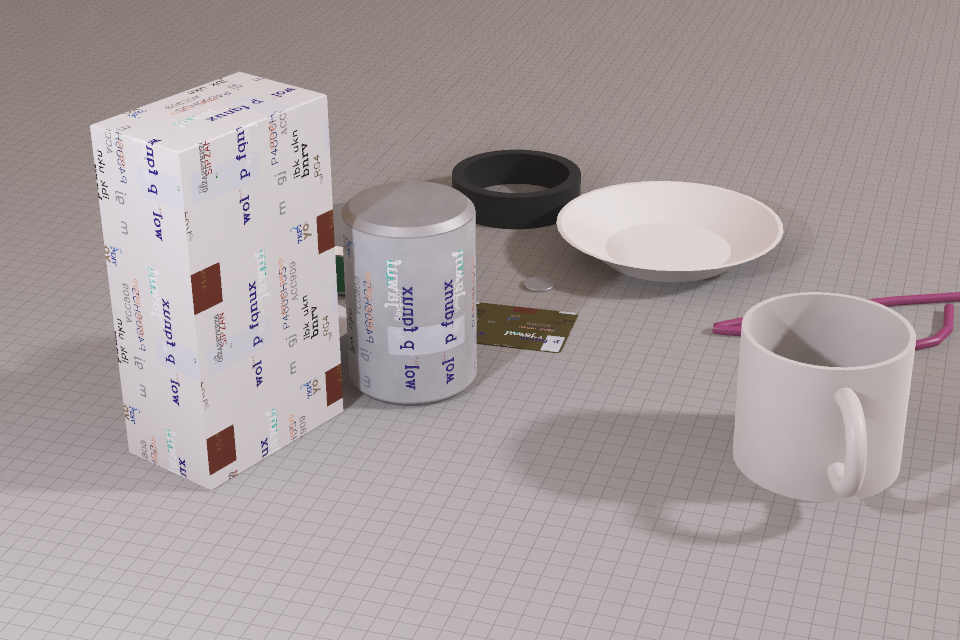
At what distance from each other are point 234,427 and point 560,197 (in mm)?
378

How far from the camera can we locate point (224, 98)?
2.764 ft

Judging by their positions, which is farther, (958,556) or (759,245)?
(759,245)

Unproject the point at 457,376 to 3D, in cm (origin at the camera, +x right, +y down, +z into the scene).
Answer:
(-1.3, 3.2, 93.7)

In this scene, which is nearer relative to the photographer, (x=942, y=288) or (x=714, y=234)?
(x=942, y=288)

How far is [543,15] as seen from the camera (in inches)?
63.81

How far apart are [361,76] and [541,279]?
17.57 inches

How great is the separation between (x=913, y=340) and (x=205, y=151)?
0.364 m

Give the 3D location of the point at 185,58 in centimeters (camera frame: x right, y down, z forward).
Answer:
(-26.8, -23.8, 150.8)

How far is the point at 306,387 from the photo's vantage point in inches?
35.40

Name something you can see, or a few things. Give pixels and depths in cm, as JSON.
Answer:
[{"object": "card", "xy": [523, 327], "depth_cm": 102.2}, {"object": "box", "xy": [221, 272], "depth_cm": 82.1}]

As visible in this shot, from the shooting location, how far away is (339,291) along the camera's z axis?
1.059m

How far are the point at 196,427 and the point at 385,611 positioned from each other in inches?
5.96

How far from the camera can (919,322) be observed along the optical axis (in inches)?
40.38

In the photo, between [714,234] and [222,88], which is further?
[714,234]

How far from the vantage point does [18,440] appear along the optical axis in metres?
0.907

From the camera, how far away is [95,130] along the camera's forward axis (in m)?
0.809

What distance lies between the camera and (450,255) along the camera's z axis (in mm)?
900
